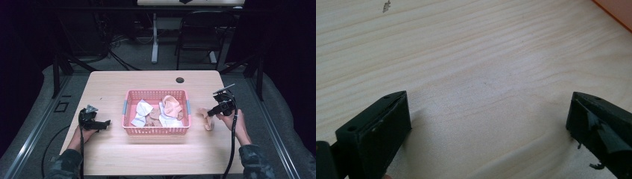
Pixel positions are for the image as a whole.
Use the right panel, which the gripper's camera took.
From where the picture was taken, the surface at [455, 148] is about four inches away.
From the lens, the basket at [614, 11] is about five inches away.
The surface at [608, 15] has a depth from the camera of six inches.
The distance of the surface at [455, 148] from the basket at [614, 11] is about seven inches.
The surface at [370, 81] has a depth from the camera of five inches.
The depth at the surface at [390, 95] is three inches.
